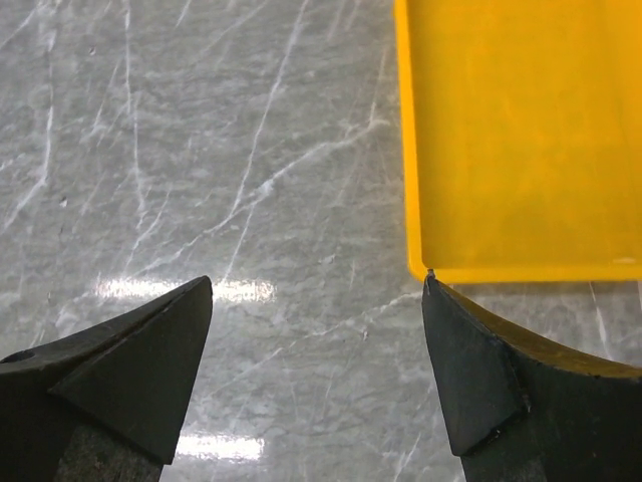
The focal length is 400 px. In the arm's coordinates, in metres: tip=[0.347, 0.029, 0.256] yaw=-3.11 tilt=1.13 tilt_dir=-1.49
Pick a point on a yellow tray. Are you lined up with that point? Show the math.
Yellow tray: at (523, 90)
Going straight down, the gripper lands at: (348, 320)
Gap right in the picture ≈ 0.193 m
Gap up in the picture ≈ 0.246 m
Picture right, in the arm's axes = (cos(yaw), sin(yaw)) = (cos(-3.11), sin(-3.11)) = (-1.000, -0.032)
Picture up, in the arm's axes = (-sin(yaw), cos(yaw)) = (0.032, -1.000)
Move = gap right × picture right + gap up × picture up = 0.193 × (-1.000, -0.032) + 0.246 × (0.032, -1.000) = (-0.185, -0.252) m
Target = tip + move = (0.347, 0.029) + (-0.185, -0.252) = (0.162, -0.223) m
Length of the move = √((-0.185)² + (-0.252)²) = 0.313 m
Lined up (within 0.02 m)? 0.313 ≥ 0.02, so no
